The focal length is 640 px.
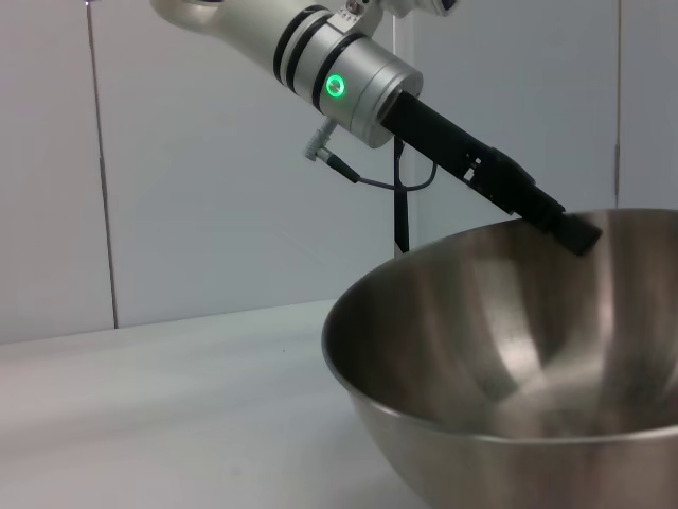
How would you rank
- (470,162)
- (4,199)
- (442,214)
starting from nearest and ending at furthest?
(470,162)
(4,199)
(442,214)

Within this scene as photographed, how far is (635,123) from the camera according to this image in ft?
2.05

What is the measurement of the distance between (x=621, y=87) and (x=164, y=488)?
0.55 metres

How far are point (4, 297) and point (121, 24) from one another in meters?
0.36

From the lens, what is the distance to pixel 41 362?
68.9 cm

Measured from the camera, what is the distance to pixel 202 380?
616 mm

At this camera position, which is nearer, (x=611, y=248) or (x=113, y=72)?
(x=611, y=248)

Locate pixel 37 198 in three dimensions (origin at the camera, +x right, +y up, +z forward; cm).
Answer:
(-36.8, 6.8, 77.3)

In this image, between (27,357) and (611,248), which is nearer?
(611,248)

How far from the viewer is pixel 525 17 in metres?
0.76

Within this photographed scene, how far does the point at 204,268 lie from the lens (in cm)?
89.1

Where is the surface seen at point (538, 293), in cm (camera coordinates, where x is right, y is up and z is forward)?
(13.0, -2.5, 43.5)

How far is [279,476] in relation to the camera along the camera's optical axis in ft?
1.36

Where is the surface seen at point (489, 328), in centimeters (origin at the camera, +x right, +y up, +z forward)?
(9.8, -4.9, 43.7)

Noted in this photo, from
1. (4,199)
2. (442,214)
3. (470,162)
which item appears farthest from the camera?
(442,214)

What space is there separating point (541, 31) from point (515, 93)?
0.08 metres

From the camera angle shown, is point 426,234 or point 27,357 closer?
point 27,357

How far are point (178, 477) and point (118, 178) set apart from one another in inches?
19.65

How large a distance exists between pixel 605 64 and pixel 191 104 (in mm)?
507

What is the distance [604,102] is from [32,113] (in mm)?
639

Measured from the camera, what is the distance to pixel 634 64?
0.62 metres

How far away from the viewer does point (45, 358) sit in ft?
2.31

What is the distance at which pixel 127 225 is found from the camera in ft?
2.72
